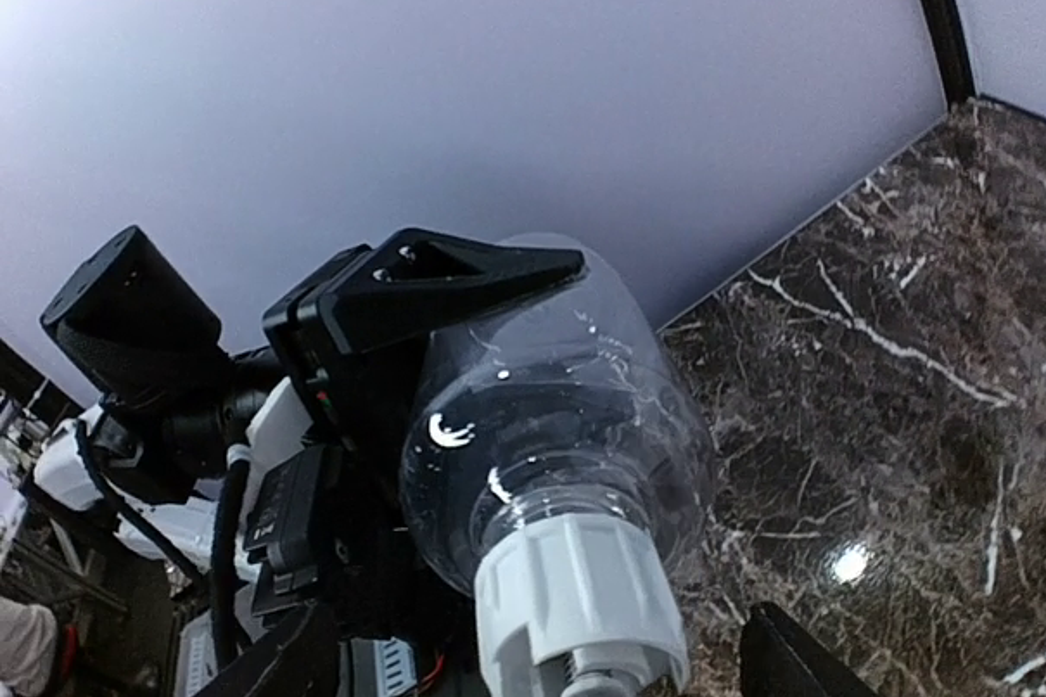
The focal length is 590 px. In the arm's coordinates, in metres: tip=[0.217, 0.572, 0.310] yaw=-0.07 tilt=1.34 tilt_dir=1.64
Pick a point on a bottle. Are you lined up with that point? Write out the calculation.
Bottle: pixel (559, 474)
Where the gripper would land if lowered straight down: (539, 639)
Gap right in the image ≈ 0.011 m
Gap up in the image ≈ 0.025 m
Image right, in the arm's axes = (cos(yaw), sin(yaw)) = (cos(-0.07), sin(-0.07)) = (0.998, -0.070)
Image up, in the arm's axes = (-sin(yaw), cos(yaw)) = (0.070, 0.998)
Move = gap right × image right + gap up × image up = 0.011 × (0.998, -0.070) + 0.025 × (0.070, 0.998) = (0.013, 0.024) m
Target = tip + move = (0.217, 0.572) + (0.013, 0.024) = (0.230, 0.596) m
Length of the move = √(0.013² + 0.024²) = 0.027 m
Lined up (within 0.02 m)? 0.027 ≥ 0.02, so no
